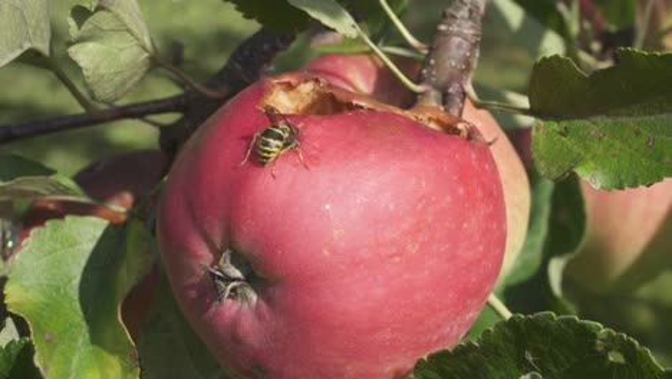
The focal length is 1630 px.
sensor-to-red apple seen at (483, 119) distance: 38.5 centimetres
